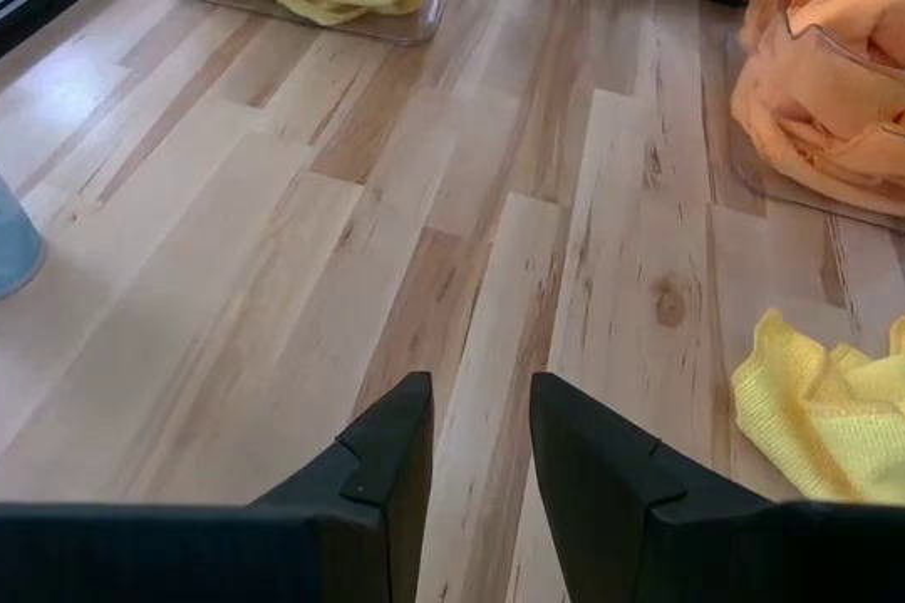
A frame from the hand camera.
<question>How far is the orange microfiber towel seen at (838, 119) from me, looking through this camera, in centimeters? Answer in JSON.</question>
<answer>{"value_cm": 34.5}</answer>
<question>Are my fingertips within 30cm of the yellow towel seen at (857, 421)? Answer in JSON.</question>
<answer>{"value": true}</answer>
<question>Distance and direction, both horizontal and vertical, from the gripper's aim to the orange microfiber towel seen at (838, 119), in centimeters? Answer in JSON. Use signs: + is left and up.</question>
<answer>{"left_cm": -24.7, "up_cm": 5.1}</answer>
